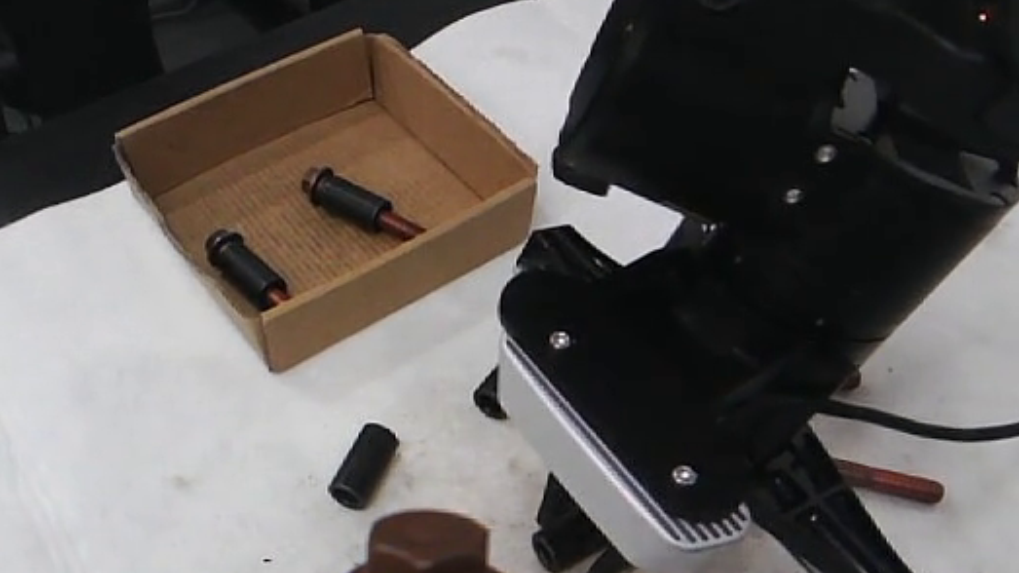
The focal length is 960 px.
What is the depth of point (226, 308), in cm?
45.0
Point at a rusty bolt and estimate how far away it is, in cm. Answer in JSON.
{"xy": [427, 572], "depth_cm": 10.5}
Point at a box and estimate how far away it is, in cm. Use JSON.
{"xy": [365, 287], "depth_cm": 43.3}
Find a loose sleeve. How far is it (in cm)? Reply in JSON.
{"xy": [365, 464], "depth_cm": 39.6}
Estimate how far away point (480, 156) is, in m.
0.492
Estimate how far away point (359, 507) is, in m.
0.396
